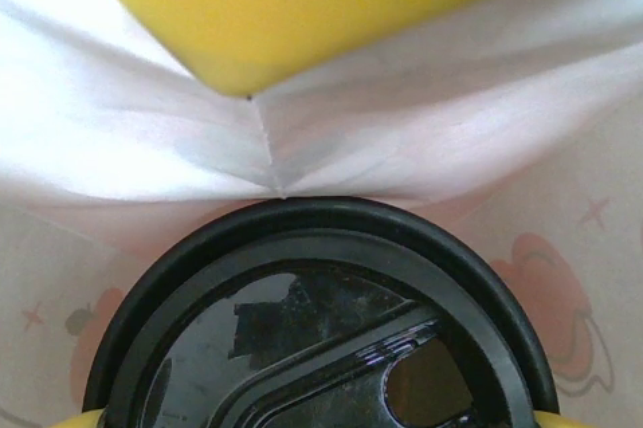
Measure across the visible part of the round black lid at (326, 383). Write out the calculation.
Actual size ≈ 8.0 cm
Edge pixels: (89, 383), (552, 383)
Size in pixels = 552 − 89 = 463 px
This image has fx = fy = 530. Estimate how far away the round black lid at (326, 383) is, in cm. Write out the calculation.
Distance from the camera = focal length × actual size / size in pixels = 530 × 8.0 / 463 = 9.2 cm
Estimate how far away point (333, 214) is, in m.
0.094
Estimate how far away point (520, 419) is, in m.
0.081
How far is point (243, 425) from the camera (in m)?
0.083
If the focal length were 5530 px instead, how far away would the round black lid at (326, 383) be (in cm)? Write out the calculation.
Distance from the camera = focal length × actual size / size in pixels = 5530 × 8.0 / 463 = 95.6 cm
